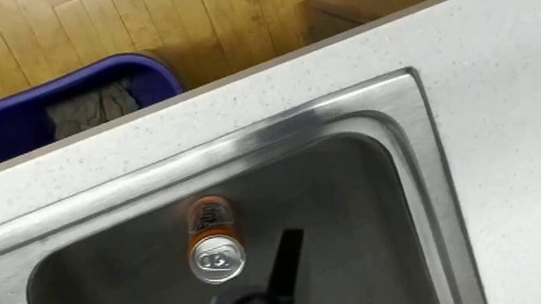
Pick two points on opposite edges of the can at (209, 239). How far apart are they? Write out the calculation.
Real size ≈ 4.9 cm
Opposite edges: (187, 246), (237, 232)
Size in pixels = √((237 - 187)² + (246 - 232)²) = 52 px
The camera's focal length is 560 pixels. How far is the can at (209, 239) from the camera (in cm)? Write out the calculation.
Distance = focal length · real size / size in pixels = 560 · 4.9 / 52 = 52.8 cm
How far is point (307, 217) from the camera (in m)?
0.674
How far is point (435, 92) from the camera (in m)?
0.525
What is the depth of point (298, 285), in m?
0.129
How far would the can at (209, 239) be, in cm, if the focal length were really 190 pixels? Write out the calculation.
Distance = focal length · real size / size in pixels = 190 · 4.9 / 52 = 17.9 cm
